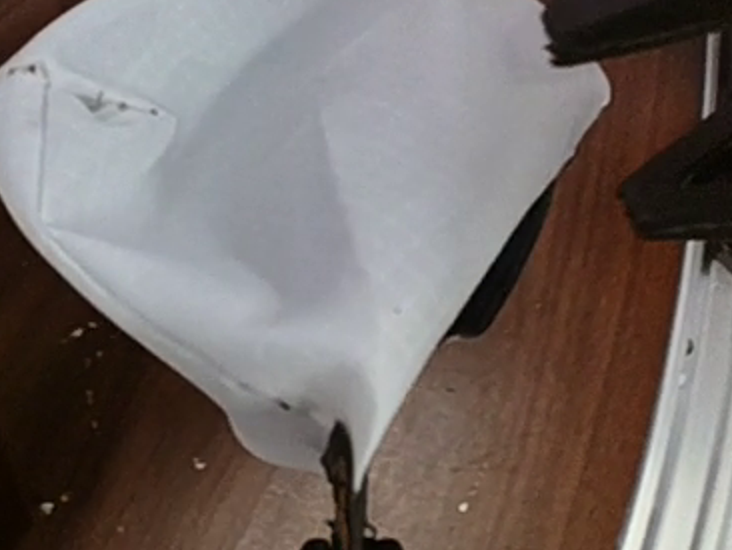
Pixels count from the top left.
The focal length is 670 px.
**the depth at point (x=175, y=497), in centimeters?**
Depth: 17.5 centimeters.

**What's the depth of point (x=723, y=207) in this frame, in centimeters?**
12.9 centimeters, roughly.

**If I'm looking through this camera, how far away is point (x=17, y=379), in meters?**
The camera is 0.165 meters from point (x=17, y=379).

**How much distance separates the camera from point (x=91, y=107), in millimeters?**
Point (x=91, y=107) sits about 131 millimeters away.

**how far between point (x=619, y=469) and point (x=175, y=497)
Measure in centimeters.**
My estimate is 16.5 centimeters.

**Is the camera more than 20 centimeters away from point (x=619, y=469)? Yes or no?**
yes

